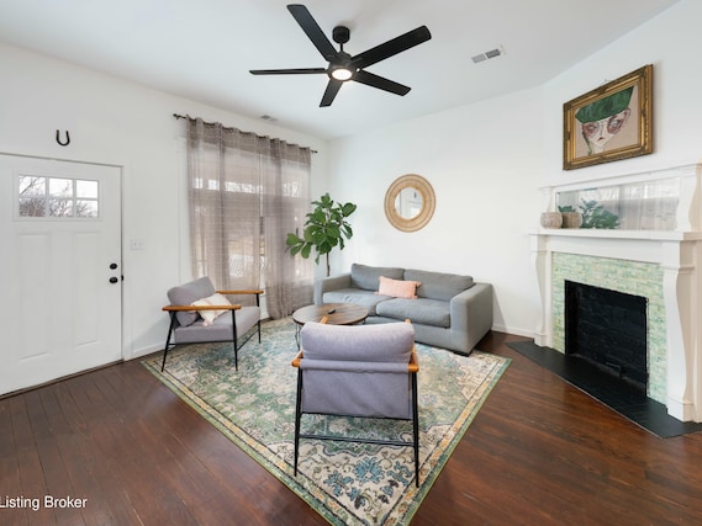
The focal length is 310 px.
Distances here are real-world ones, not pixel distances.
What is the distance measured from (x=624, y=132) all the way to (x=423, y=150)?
2394mm

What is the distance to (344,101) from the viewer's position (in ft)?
13.2

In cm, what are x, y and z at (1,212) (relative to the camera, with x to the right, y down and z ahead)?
(-301, -44, 262)

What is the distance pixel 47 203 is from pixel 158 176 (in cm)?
106

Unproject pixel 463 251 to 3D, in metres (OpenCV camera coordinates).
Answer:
(1.58, -0.16, 4.48)

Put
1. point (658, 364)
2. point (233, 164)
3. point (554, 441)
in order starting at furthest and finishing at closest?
point (233, 164) > point (658, 364) > point (554, 441)

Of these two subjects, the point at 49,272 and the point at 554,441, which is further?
the point at 49,272

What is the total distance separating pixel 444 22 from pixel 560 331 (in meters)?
3.24

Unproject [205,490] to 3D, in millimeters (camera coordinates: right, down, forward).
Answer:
(-804, 1256, 1702)

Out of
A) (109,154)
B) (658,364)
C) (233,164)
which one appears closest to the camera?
(658,364)

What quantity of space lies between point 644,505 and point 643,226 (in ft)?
6.94

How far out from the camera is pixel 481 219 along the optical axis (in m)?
4.30

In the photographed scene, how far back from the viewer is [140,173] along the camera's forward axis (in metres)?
3.45

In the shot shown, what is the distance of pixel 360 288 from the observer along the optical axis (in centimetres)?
510

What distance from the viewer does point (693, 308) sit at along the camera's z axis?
2319mm

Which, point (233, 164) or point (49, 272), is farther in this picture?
point (233, 164)

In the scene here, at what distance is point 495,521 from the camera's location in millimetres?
1526

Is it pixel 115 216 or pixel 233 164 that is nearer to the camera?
pixel 115 216

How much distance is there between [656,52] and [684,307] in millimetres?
2029

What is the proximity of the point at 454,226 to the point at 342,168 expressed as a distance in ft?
7.79

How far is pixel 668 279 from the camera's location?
7.83 ft

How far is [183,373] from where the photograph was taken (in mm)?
3070

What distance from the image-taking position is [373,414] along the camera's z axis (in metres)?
1.89
